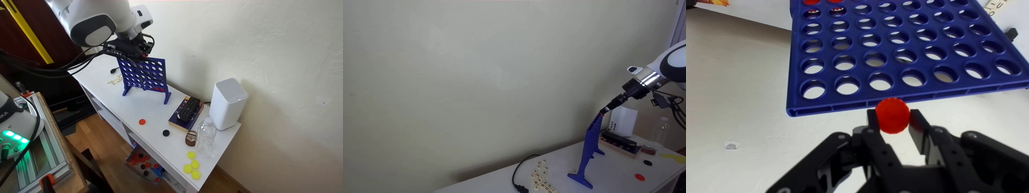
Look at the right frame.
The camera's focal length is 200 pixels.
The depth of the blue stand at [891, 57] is 217 millimeters.
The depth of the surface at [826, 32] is 235 millimeters.
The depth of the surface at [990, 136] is 614 millimeters.
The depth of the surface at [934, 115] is 555 millimeters.
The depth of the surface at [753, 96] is 343 millimeters.
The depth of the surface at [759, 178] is 285 millimeters.
